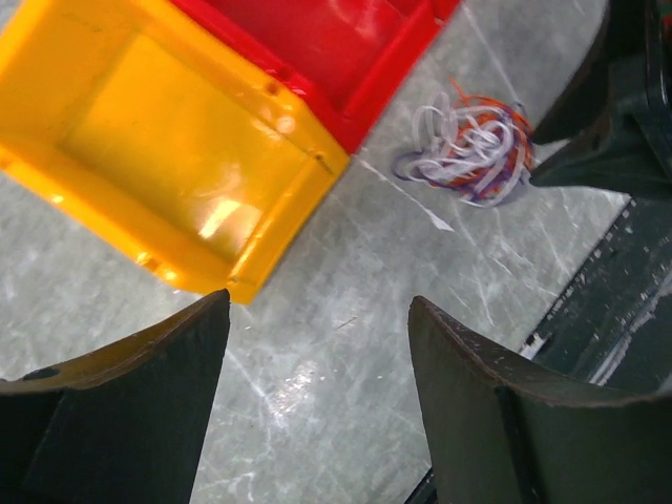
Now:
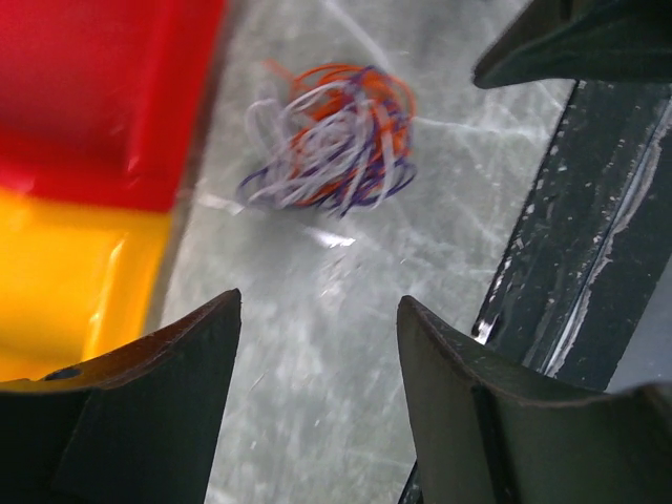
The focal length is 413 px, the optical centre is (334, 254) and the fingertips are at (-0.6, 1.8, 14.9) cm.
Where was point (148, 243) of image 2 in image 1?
[326, 174]
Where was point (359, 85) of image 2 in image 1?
[509, 115]
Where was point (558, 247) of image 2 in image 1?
[611, 292]
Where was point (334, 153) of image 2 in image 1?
[486, 148]
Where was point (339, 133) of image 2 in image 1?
[492, 138]
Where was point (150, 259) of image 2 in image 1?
[320, 190]
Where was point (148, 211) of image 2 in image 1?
[341, 147]
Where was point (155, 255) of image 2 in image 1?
[324, 188]
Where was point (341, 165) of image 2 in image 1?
[484, 161]
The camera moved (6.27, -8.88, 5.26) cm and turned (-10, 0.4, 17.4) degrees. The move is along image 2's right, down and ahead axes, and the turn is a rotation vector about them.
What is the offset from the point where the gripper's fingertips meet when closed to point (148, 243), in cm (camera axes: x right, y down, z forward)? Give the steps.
Same point in image 1: (326, 174)
Lens distortion: small
With the camera's turn undone = (326, 174) rotated by (10, -0.4, -17.4) degrees = (287, 104)
Parallax in x = 287 - 148 = 139 px
Pixels from centre = 287 - 334 = -47 px
Depth = (focal length * move right - pixels from centre * move ahead) / parallax = (413 * 6.27 - (-47) * 5.26) / 139 = (2589.51 - (-247.22)) / 139 = 2836.73 / 139 = 20.4 cm
Right of the camera = (x - centre x) * depth / focal length = (148 - 334) * 20.4 / 413 = -9.2 cm
Down from the camera = (y - centre y) * depth / focal length = (243 - 254) * 20.4 / 413 = -0.5 cm
Offset = (right, down, depth) - fingertips = (-9.2, -0.5, 20.4) - (-0.6, 1.8, 14.9) = (-8.6, -2.3, 5.5) cm
Would the fingertips close on that exact spot? no
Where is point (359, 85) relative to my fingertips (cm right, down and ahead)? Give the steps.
Same point in image 1: (509, 115)
Lens distortion: small
With the camera's turn undone = (509, 115) rotated by (10, -0.4, -17.4) degrees = (456, -21)
Parallax in y = -21 - 85 = -106 px
Pixels from centre = -21 - 254 = -275 px
Depth = (focal length * move down - pixels from centre * move ahead) / parallax = (413 * (-8.88) - (-275) * 5.26) / (-106) = (-3667.44 - (-1446.5)) / (-106) = -2220.94 / (-106) = 21.0 cm
Right of the camera = (x - centre x) * depth / focal length = (359 - 334) * 21.0 / 413 = 1.3 cm
Down from the camera = (y - centre y) * depth / focal length = (85 - 254) * 21.0 / 413 = -8.6 cm
Offset = (right, down, depth) - fingertips = (1.3, -8.6, 21.0) - (-0.6, 1.8, 14.9) = (1.9, -10.4, 6.1) cm
Would the fingertips close on that exact spot? no
